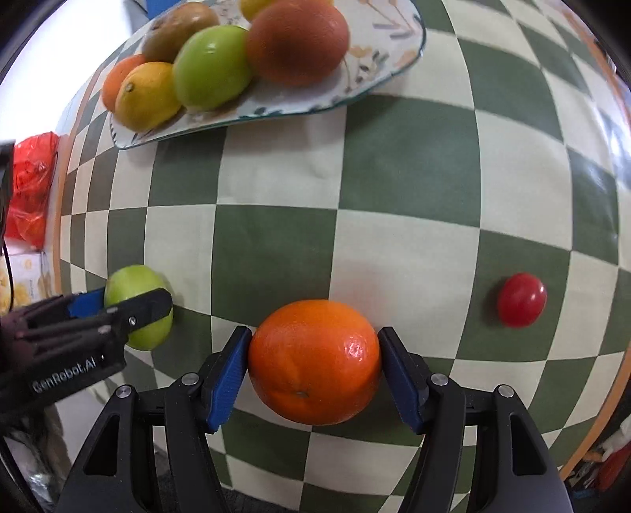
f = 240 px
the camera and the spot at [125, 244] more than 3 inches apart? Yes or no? Yes.
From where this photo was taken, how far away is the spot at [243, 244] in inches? 5.7 inches.
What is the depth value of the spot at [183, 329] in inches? 6.5 inches.
